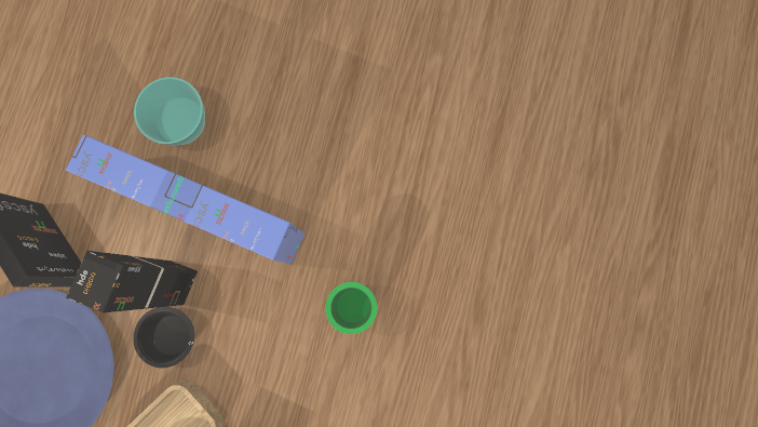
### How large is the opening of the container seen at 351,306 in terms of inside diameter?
~3.8 centimeters

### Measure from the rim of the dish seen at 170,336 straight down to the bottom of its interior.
~1.5 centimeters

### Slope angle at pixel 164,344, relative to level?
~0 deg

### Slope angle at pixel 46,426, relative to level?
~17 deg

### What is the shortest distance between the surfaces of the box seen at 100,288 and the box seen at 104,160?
~4.5 centimeters

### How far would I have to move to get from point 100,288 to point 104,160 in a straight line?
~12.8 centimeters

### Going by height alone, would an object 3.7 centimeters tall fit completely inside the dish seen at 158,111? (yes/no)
no

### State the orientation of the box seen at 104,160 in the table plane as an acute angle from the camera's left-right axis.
~23 deg

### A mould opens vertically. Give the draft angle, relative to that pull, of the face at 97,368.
~72 deg

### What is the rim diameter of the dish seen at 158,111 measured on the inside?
~6.7 centimeters

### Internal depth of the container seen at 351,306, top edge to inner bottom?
~3.3 centimeters

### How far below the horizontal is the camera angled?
~79 deg

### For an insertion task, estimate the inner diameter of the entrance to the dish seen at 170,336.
~5.3 centimeters

